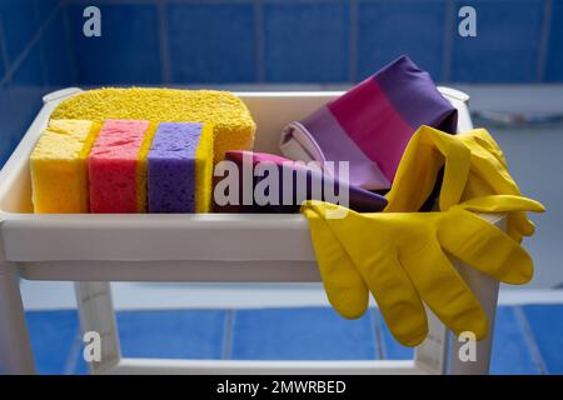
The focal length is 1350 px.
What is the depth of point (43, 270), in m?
1.122
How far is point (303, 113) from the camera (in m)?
1.305
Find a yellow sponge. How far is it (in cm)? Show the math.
Position in the image: (169, 110)
Opposite edges: (61, 103), (254, 123)
Size in the image = √((254 - 61)² + (123 - 103)²) = 194 px
Physical size ≈ 17.5 cm
Distance = focal length · physical size / size in the image = 1350 · 17.5 / 194 = 121.8 cm
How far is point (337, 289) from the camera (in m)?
1.087
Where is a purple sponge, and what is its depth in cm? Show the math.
Position in the image: (179, 168)
Opposite edges: (174, 211), (185, 123)
Size in the image = √((185 - 174)² + (211 - 123)²) = 89 px
Physical size ≈ 7.4 cm
Distance = focal length · physical size / size in the image = 1350 · 7.4 / 89 = 112.2 cm
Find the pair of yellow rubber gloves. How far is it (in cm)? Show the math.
Position in the image: (427, 236)
Opposite edges: (332, 304), (512, 179)
Size in the image = √((512 - 332)² + (304 - 179)²) = 219 px
Physical size ≈ 17.7 cm
Distance = focal length · physical size / size in the image = 1350 · 17.7 / 219 = 109.1 cm
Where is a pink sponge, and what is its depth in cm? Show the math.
Position in the image: (119, 168)
Opposite edges: (114, 211), (124, 120)
Size in the image = √((124 - 114)² + (211 - 120)²) = 92 px
Physical size ≈ 7.6 cm
Distance = focal length · physical size / size in the image = 1350 · 7.6 / 92 = 111.5 cm
